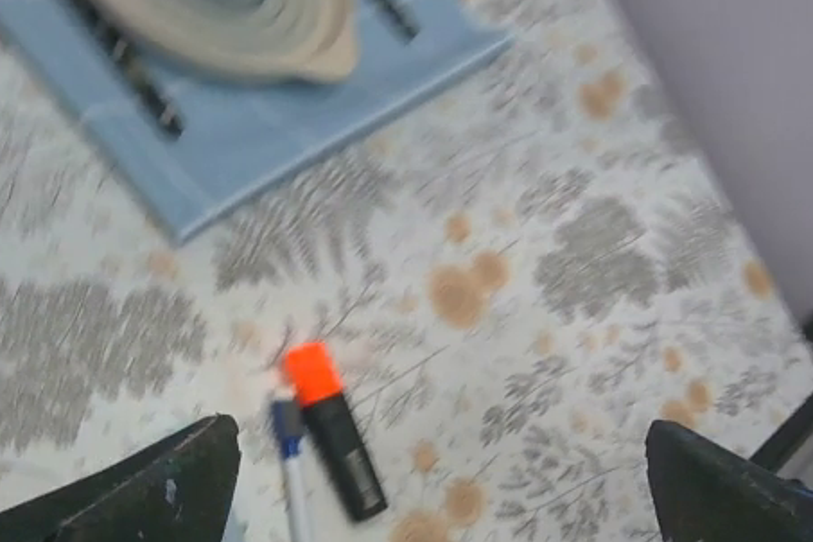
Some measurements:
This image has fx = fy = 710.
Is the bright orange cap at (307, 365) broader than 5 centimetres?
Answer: No
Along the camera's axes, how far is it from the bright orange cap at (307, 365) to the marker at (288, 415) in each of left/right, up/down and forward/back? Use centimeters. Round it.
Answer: Left 1 centimetre, then down 3 centimetres, then back 1 centimetre
